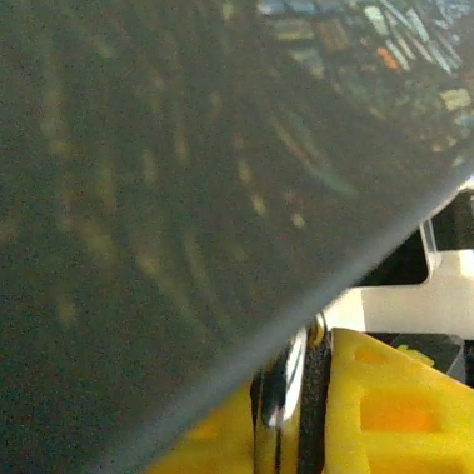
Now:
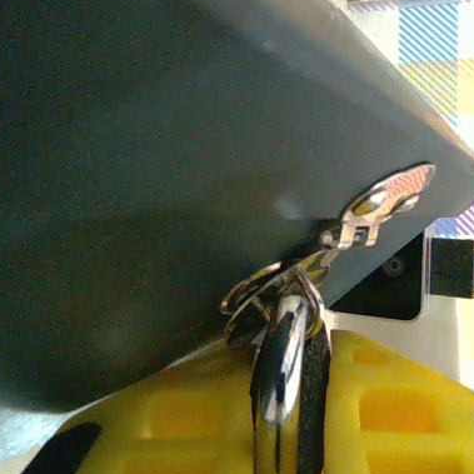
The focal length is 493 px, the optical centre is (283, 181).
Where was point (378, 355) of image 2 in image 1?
on the gripper
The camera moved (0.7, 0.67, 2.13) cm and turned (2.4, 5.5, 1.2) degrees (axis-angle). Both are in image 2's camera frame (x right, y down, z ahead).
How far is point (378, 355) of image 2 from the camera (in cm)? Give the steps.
Match in image 1: it moves with the camera, so can't triangulate
Estimated depth ≈ 8.1 cm
